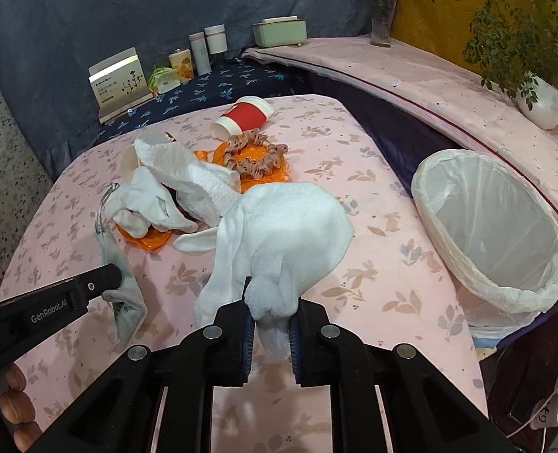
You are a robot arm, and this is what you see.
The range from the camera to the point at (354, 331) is 17.0 cm.
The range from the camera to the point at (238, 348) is 7.2 cm.
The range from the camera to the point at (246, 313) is 9.0 cm.
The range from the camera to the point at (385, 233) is 22.2 cm.
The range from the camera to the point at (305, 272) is 10.9 cm.
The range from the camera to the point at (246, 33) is 80.6 cm.
